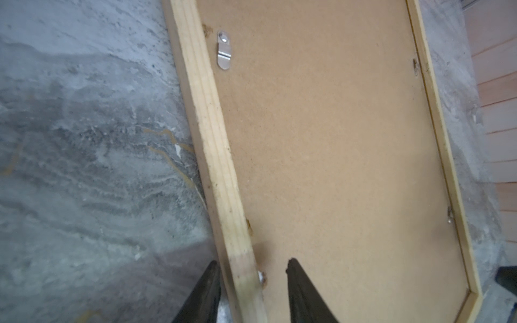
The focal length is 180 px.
What translation of the gripper, in its own frame, lands the fingertips on the small silver turn clips at 223,50?
1.7 cm to the left, 9.7 cm up and 6.9 cm forward in the gripper frame.
